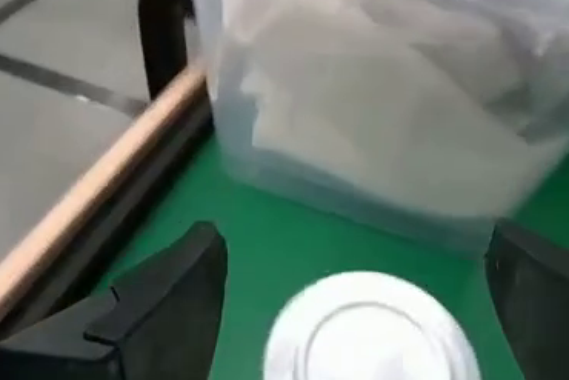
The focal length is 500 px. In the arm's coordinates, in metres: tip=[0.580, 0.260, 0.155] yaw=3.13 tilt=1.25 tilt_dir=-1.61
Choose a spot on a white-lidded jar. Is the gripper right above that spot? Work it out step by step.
White-lidded jar: at (369, 351)
Going straight down, the gripper lands at: (349, 275)
Gap right in the picture: about 0.004 m
Gap up in the picture: about -0.018 m
Picture right, in the arm's axes = (cos(yaw), sin(yaw)) = (cos(3.13), sin(3.13)) = (-1.000, 0.012)
Picture up, in the arm's axes = (-sin(yaw), cos(yaw)) = (-0.012, -1.000)
Move = gap right * picture right + gap up * picture up = 0.004 * (-1.000, 0.012) + (-0.018) * (-0.012, -1.000) = (-0.004, 0.018) m
New position = tip + move = (0.580, 0.260) + (-0.004, 0.018) = (0.576, 0.278) m
Distance to move = sqrt((-0.004)^2 + 0.018^2) = 0.018 m
Lined up (within 0.02 m)? 0.018 < 0.02, so yes
